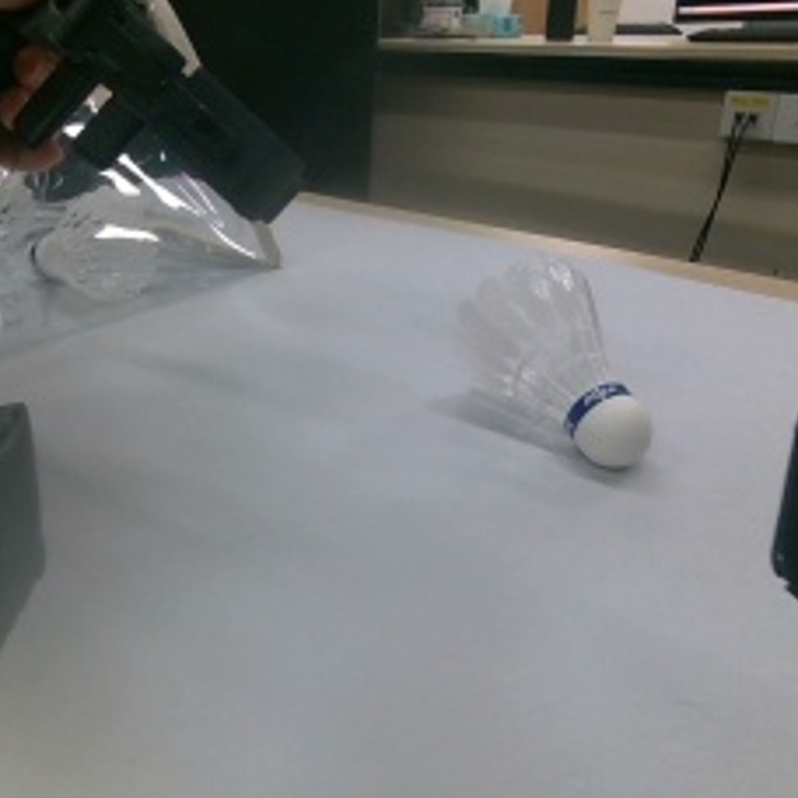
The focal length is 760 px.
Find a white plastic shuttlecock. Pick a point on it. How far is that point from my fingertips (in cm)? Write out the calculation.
Where the fingertips would meet: pixel (398, 421), depth ≈ 11.2 cm
White plastic shuttlecock: pixel (526, 320), depth ≈ 28.2 cm
Ahead = object depth - fingertip depth = 28.2 - 11.2 = 17.0 cm
Right of the fingertips ≈ 6.1 cm
Down from the fingertips ≈ -2.8 cm
Straight-line distance = sqrt(ahead^2 + right^2 + down^2) = sqrt(17.0^2 + 6.1^2 + (-2.8)^2) = 18.3 cm
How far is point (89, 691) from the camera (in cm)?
18.3
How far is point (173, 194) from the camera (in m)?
0.44
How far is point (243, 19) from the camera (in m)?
1.08
